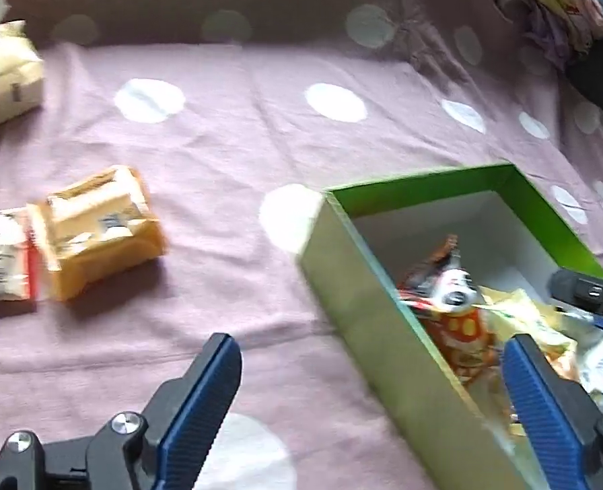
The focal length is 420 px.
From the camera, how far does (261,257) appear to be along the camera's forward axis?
285 mm

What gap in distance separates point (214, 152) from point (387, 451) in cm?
26.2

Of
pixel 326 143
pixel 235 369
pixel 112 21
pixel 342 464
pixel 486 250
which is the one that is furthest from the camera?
pixel 112 21

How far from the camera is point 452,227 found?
0.35m

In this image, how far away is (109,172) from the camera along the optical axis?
259mm

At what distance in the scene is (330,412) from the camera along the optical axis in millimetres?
226

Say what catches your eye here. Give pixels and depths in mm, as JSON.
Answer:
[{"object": "dotted bedspread", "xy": [239, 115], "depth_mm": 376}, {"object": "orange packet", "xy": [99, 230], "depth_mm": 232}]

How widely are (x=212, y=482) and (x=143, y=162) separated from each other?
9.28 inches

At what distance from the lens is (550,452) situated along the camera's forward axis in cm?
7.3

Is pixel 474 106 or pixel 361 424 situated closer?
pixel 361 424

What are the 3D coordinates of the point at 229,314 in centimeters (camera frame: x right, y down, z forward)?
(-4.6, 4.3, 25.2)

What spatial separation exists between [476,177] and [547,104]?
464 mm

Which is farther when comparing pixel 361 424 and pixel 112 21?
pixel 112 21

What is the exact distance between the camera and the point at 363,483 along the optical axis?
0.20 meters

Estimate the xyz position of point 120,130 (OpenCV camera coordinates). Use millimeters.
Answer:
(-159, -95, 323)

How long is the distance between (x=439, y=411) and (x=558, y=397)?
0.394 feet

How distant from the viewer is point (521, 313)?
0.835ft

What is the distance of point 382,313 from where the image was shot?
0.696 feet
